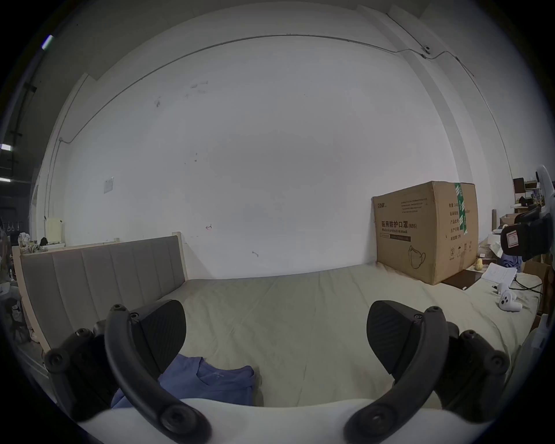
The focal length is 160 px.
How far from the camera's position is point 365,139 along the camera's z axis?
1123 mm

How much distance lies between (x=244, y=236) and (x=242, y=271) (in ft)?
0.874

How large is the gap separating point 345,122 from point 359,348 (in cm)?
146.1

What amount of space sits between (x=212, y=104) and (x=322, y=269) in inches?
66.36

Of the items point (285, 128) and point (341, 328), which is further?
point (285, 128)

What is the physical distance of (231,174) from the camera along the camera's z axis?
115.9 centimetres

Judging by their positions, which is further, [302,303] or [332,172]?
[332,172]

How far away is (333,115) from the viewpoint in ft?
3.710

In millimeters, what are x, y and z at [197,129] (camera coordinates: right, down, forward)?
(-691, -803, 1163)

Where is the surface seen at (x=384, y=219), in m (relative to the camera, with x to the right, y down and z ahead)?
(0.746, -0.021, 0.997)

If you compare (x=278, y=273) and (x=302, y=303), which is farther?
(x=278, y=273)

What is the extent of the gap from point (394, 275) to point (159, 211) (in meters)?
1.780

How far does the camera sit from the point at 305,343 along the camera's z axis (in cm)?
40.2

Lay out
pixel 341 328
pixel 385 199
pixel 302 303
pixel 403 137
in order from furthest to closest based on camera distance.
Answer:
pixel 403 137 → pixel 385 199 → pixel 302 303 → pixel 341 328

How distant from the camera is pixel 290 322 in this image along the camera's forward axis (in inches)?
20.84

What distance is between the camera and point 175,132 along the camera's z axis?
1168mm

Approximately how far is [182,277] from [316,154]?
136.5cm

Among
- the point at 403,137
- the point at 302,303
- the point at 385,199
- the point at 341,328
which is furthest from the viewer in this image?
the point at 403,137

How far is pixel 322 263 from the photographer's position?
1146mm

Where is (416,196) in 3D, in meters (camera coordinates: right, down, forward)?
(0.713, -0.136, 0.641)

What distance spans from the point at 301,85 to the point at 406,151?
112.8 centimetres

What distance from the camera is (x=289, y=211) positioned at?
3.777ft

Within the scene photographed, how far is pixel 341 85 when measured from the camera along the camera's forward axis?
3.681 feet
